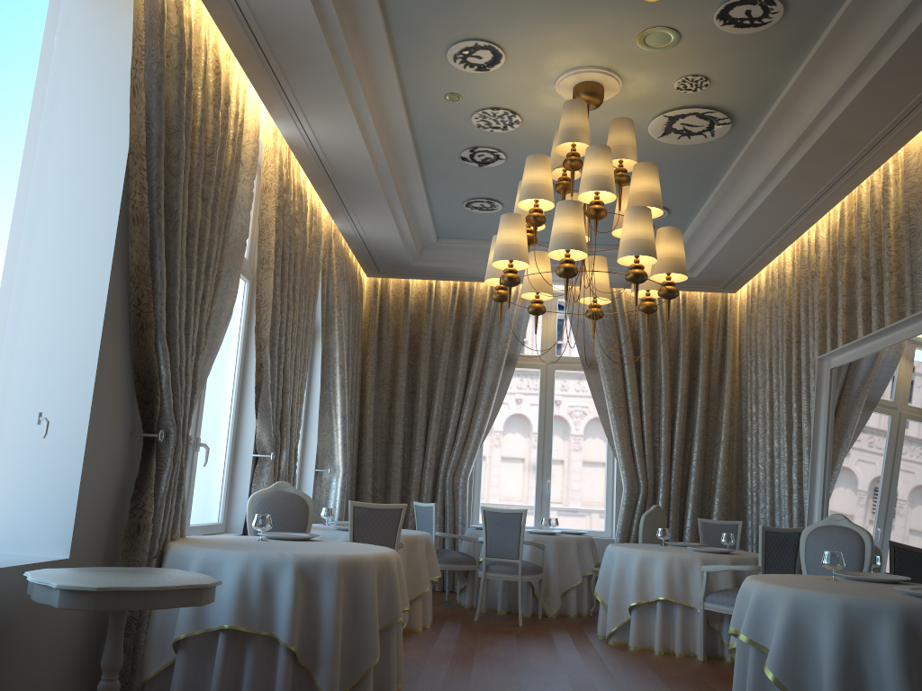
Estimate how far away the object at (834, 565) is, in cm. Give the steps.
Endpoints: (833, 551), (833, 581)
Actual size ≈ 17.8 cm
Apparent size = 581 − 551 = 30 px
Focal length ≈ 800 px
Distance = focal length × actual size / apparent size = 800 × 17.8 / 30 = 474.7 cm
